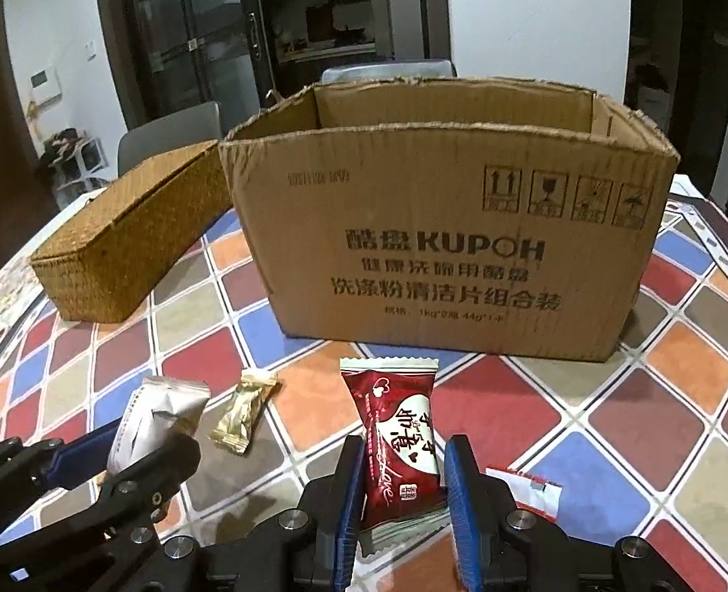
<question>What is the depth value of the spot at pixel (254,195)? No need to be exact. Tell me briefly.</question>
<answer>The spot at pixel (254,195) sits about 20 cm away.</answer>
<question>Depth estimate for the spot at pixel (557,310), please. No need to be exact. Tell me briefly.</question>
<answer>Roughly 20 cm.</answer>
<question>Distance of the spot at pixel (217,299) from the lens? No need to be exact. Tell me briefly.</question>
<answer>It's roughly 34 cm from the lens.</answer>
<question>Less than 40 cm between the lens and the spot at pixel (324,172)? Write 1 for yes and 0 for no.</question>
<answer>1</answer>
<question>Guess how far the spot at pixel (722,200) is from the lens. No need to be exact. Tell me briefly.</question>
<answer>It's about 159 cm away.</answer>
